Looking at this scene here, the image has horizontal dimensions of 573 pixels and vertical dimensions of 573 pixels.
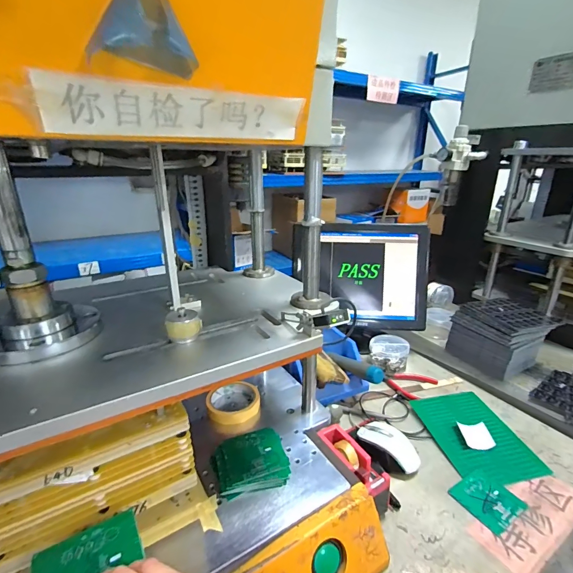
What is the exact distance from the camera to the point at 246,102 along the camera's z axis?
0.310 m

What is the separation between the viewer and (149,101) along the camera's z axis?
27.6cm

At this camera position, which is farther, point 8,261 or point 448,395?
point 448,395

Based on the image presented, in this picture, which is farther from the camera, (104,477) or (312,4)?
(104,477)

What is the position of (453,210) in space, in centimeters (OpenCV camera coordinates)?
(57.2, -25.7, 115.5)

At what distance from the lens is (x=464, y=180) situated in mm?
1098

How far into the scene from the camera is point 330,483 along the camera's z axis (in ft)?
1.505

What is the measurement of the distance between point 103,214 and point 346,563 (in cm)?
163.1

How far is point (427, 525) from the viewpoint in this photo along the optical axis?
48.3 cm

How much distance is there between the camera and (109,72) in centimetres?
25.8

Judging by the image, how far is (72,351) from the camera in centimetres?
40.8

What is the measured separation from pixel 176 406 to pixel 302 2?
0.417m

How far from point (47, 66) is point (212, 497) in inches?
18.56

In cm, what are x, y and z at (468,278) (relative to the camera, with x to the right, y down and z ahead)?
(61.7, -2.8, 113.8)

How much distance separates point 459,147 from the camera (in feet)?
3.380

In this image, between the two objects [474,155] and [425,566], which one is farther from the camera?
[474,155]

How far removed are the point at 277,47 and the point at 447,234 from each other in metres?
1.057

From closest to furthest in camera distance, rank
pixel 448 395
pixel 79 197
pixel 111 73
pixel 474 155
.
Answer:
pixel 111 73, pixel 448 395, pixel 474 155, pixel 79 197

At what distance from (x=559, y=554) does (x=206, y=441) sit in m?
0.514

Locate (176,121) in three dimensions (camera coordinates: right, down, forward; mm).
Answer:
(-91, -138, 293)

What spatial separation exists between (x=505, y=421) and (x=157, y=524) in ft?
2.149

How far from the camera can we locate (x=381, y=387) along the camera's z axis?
2.559 feet

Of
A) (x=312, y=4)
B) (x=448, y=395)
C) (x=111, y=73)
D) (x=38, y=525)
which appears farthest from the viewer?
(x=448, y=395)
